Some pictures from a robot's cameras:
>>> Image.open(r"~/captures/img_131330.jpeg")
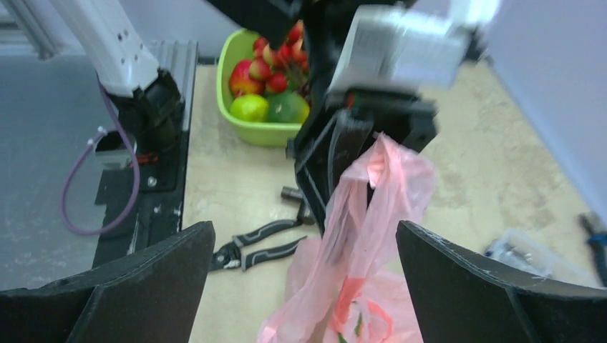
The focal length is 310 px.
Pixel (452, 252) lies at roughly 99 millimeters from the camera.
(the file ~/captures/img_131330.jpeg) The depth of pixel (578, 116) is 592 millimeters.
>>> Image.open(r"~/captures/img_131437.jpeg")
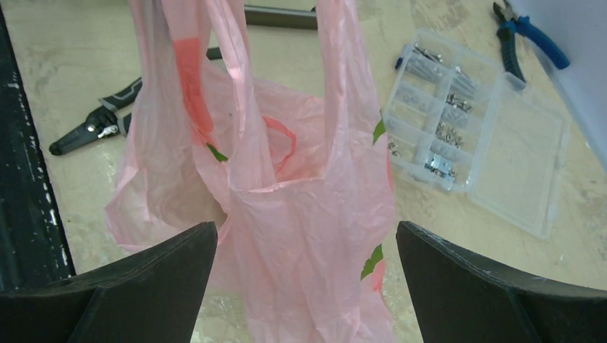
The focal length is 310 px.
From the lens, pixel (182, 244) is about 109 millimeters away.
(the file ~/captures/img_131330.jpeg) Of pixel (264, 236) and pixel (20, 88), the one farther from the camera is pixel (20, 88).
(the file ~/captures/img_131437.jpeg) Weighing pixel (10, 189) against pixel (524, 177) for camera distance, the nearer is pixel (10, 189).
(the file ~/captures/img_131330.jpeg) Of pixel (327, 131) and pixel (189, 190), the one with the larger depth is pixel (189, 190).
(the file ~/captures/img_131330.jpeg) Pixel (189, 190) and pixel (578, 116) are 731 millimeters apart.
